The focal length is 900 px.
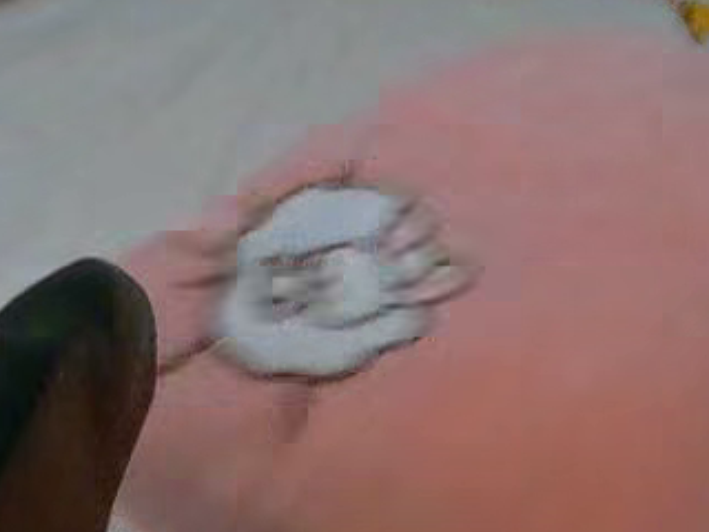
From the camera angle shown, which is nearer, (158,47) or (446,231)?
(446,231)

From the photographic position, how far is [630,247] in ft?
0.90

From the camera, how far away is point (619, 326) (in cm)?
24.8

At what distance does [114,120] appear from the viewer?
26.23 inches

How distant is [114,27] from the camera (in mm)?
867

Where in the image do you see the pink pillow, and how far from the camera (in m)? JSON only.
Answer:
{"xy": [557, 433], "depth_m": 0.226}

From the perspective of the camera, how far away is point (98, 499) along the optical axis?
86mm

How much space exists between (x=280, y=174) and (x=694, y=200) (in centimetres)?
14.1

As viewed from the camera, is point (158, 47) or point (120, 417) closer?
point (120, 417)

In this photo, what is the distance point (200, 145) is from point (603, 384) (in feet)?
1.46

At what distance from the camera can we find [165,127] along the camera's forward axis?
0.66 meters

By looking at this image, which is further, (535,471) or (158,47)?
(158,47)

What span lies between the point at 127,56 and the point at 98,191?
0.28 m

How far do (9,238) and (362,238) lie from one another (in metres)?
0.29

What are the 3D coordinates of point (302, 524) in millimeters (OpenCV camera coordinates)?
(-13, 63, 225)

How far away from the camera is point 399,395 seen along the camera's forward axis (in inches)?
9.37

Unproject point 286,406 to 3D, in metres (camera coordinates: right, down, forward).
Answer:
(-0.018, 0.037, 0.242)

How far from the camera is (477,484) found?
8.68 inches
